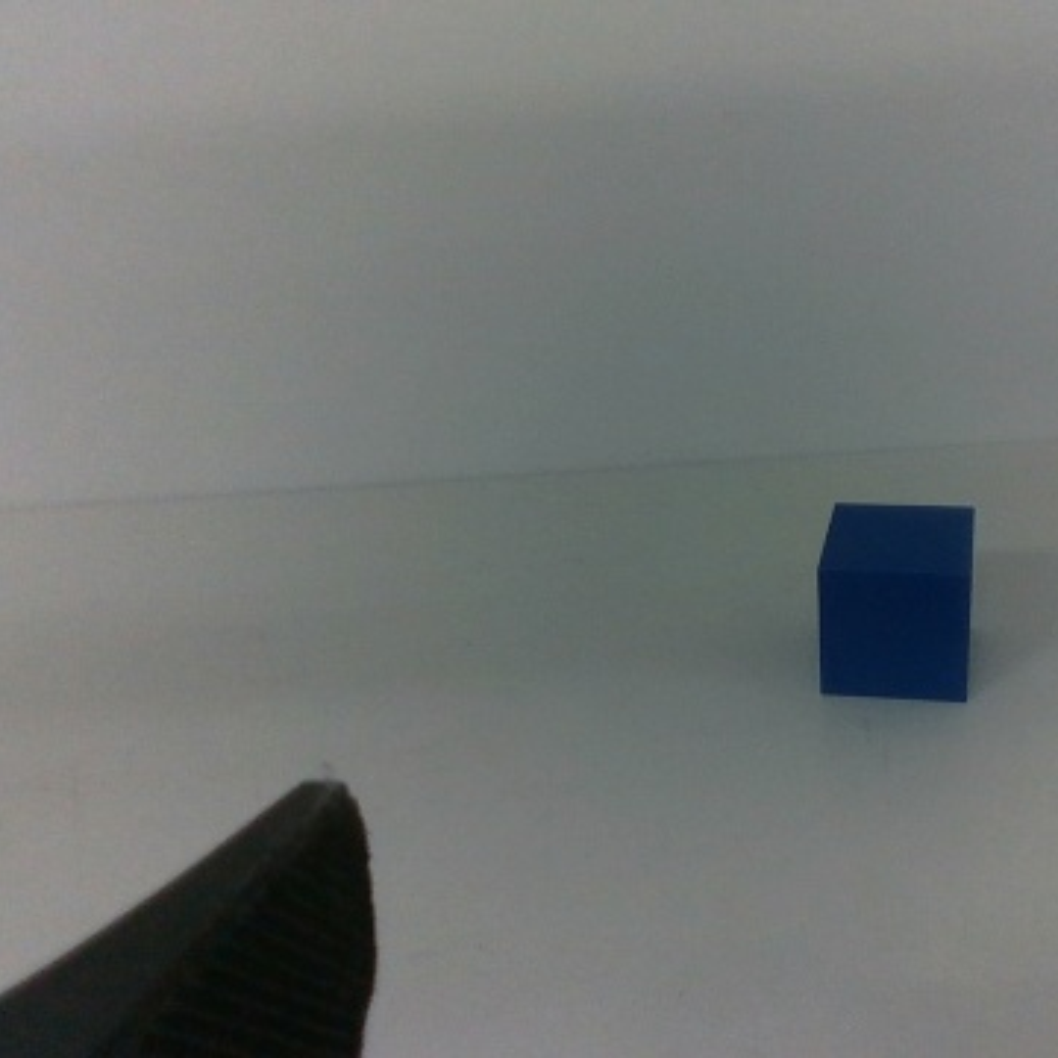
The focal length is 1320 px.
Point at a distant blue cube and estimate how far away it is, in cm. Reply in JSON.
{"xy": [897, 601], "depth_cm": 44.1}
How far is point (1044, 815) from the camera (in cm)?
40.1
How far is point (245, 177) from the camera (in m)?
0.589
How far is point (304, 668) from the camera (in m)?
0.510
